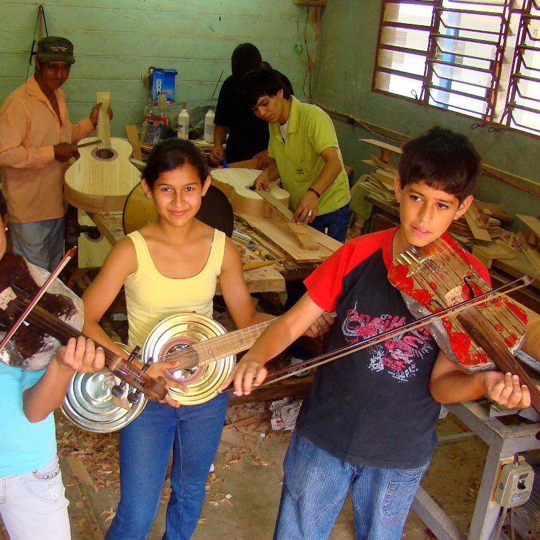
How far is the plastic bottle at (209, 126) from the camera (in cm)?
734.0
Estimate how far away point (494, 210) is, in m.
5.625
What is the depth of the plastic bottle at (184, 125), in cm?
732.4
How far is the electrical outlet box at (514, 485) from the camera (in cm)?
278.3
